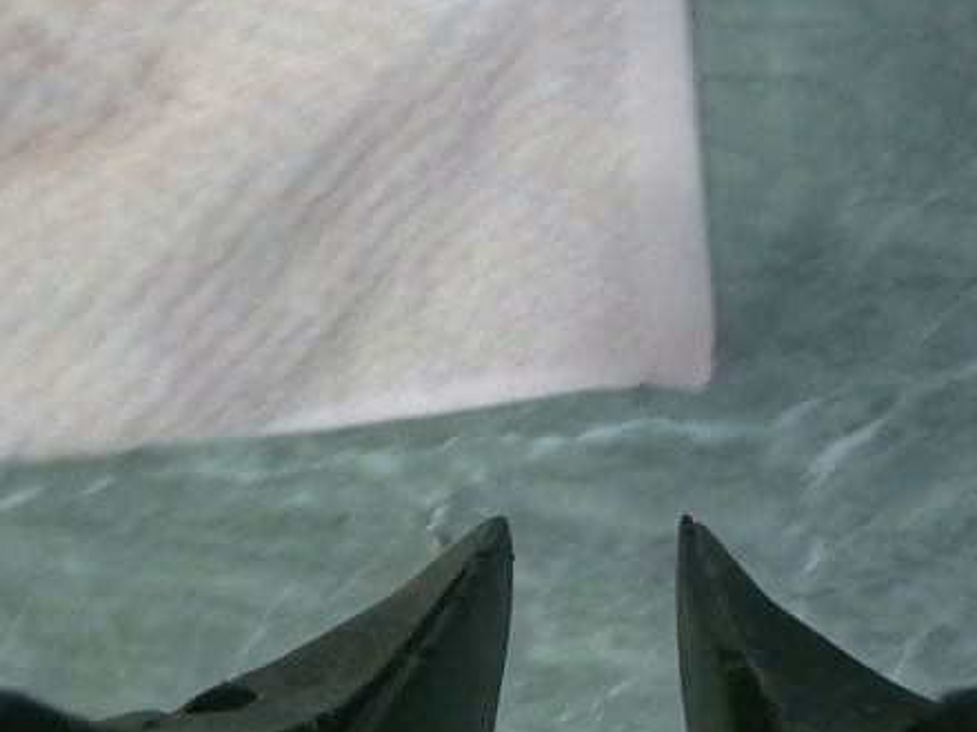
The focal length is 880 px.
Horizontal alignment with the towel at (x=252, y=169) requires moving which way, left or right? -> Left
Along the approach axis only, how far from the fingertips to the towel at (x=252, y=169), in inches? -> About 1.8 in
